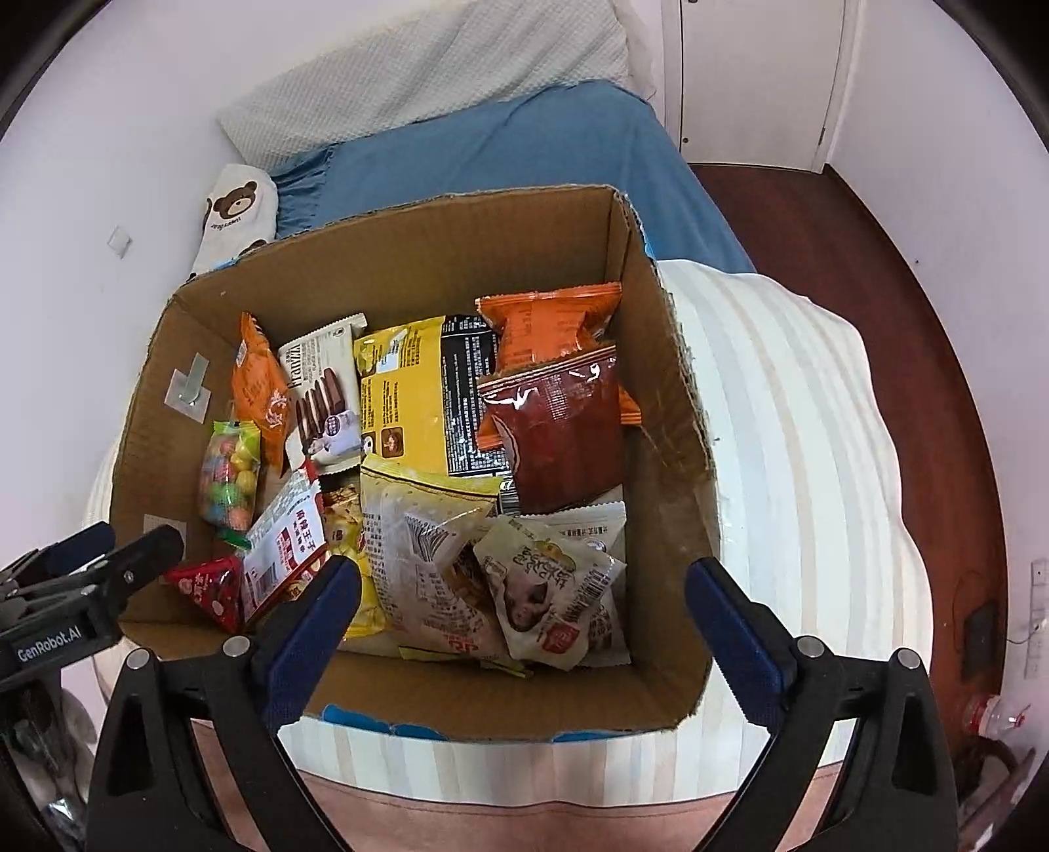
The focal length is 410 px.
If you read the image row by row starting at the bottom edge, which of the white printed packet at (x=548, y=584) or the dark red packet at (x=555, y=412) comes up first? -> The white printed packet.
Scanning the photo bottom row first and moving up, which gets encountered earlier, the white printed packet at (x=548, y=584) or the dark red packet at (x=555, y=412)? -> The white printed packet.
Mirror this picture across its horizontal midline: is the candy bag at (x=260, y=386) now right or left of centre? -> Left.
